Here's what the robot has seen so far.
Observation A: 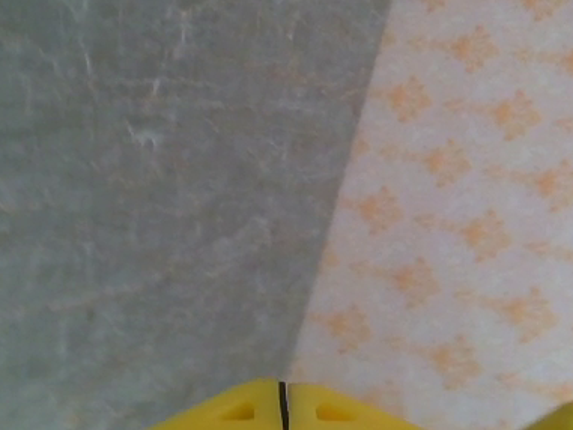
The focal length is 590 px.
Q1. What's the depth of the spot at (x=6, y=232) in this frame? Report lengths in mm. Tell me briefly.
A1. About 259 millimetres.

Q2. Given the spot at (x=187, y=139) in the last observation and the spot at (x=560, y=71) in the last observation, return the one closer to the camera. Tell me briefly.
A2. The spot at (x=187, y=139) in the last observation, I think.

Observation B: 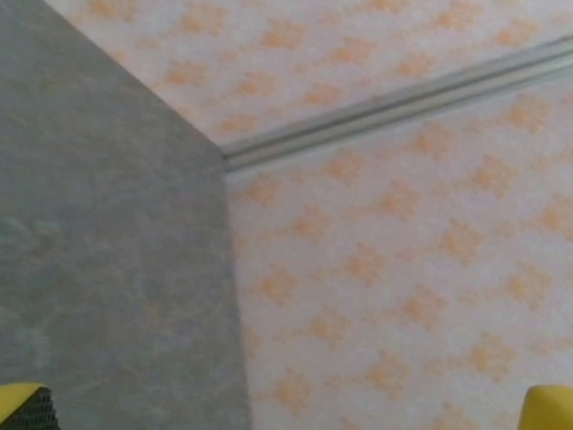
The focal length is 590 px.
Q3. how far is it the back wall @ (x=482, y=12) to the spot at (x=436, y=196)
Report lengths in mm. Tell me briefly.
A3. About 231 millimetres apart.

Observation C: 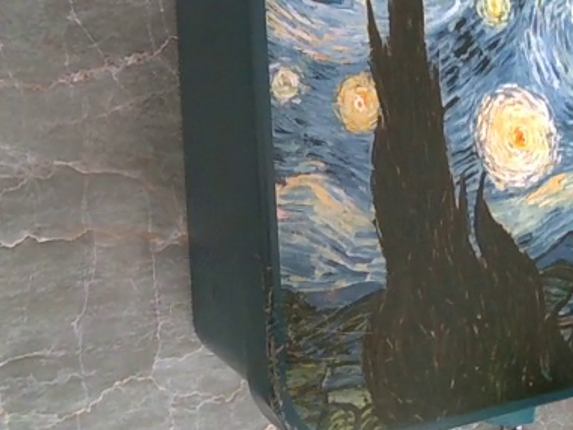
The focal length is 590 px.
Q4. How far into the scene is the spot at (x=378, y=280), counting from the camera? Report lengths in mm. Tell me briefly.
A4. Approximately 118 millimetres.

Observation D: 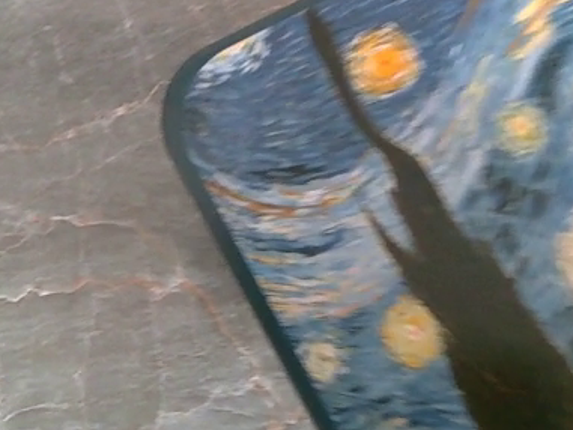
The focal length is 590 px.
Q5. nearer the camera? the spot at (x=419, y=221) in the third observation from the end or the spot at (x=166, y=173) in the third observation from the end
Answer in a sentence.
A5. It looks like the spot at (x=166, y=173) in the third observation from the end is nearer.

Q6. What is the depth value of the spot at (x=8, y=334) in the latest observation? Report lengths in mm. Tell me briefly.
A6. 168 millimetres, roughly.

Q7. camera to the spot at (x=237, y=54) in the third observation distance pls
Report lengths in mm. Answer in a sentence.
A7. The camera is 117 millimetres from the spot at (x=237, y=54) in the third observation.

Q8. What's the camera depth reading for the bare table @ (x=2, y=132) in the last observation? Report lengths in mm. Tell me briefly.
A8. Estimated at 171 millimetres.

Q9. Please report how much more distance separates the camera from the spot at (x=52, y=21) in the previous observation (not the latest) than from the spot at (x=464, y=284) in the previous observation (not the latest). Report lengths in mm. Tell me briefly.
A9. Just about 37 millimetres.

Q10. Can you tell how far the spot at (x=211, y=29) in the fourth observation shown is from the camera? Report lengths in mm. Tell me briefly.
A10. Close to 178 millimetres.

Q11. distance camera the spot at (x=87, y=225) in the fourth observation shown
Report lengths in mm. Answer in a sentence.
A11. I'd say 171 millimetres.

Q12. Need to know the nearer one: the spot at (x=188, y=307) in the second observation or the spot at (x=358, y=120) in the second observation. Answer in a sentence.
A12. It looks like the spot at (x=188, y=307) in the second observation is nearer.

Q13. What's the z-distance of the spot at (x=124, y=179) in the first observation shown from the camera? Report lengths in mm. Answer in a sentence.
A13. It's 322 millimetres away.

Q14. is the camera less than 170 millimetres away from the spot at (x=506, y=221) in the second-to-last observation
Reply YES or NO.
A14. YES

